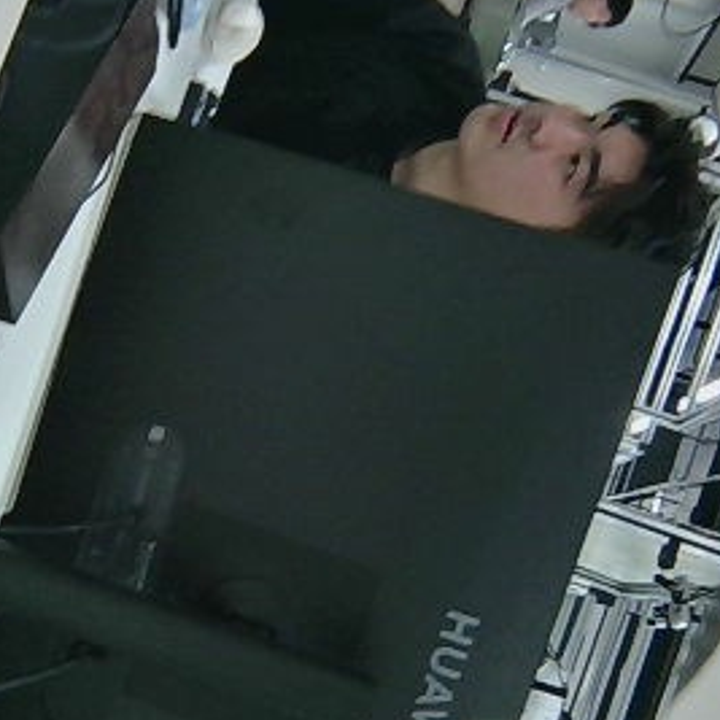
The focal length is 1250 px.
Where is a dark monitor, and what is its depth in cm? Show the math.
Pixel: (389, 376)
Edge pixels: (26, 475), (549, 635)
Apparent size = sqrt((549 - 26)**2 + (635 - 475)**2) = 547 px
Physical size ~ 31.2 cm
Distance from the camera = focal length * physical size / apparent size = 1250 * 31.2 / 547 = 71.3 cm
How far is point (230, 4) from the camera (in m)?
1.139
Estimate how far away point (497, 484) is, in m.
0.681
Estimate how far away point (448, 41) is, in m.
1.410
